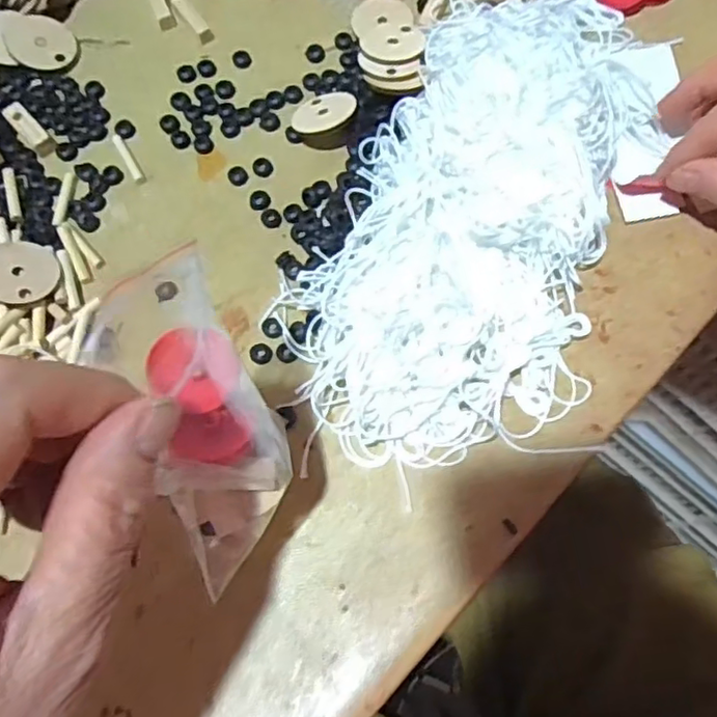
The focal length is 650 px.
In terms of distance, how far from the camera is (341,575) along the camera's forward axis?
27.0 centimetres

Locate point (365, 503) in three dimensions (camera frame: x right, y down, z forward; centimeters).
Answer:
(0.3, 6.3, 28.2)

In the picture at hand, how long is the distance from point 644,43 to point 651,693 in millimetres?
366

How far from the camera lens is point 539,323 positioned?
298mm

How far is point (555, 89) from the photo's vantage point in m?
0.303

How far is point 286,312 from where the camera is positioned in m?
0.313

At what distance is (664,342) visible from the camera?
29.9 centimetres

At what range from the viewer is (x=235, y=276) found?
32.5cm

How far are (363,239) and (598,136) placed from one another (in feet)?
0.385

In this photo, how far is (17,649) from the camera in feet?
0.454

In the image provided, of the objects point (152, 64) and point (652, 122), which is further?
point (152, 64)

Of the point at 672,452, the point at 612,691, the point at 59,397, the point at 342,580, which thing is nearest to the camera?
the point at 59,397

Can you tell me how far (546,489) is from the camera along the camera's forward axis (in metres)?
0.283

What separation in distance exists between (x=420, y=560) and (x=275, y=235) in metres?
0.172

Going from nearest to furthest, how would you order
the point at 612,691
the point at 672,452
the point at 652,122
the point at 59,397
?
the point at 59,397
the point at 652,122
the point at 612,691
the point at 672,452

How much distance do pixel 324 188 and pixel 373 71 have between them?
0.064 m

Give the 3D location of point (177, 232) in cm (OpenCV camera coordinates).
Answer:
(-9.0, -6.3, 33.5)

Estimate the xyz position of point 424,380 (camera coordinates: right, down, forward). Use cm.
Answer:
(2.9, 1.0, 28.4)

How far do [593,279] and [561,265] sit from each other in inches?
0.89

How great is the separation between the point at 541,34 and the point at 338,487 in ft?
0.777

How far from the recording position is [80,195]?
0.340m

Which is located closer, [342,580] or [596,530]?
[342,580]

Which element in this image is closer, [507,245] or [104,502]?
[104,502]
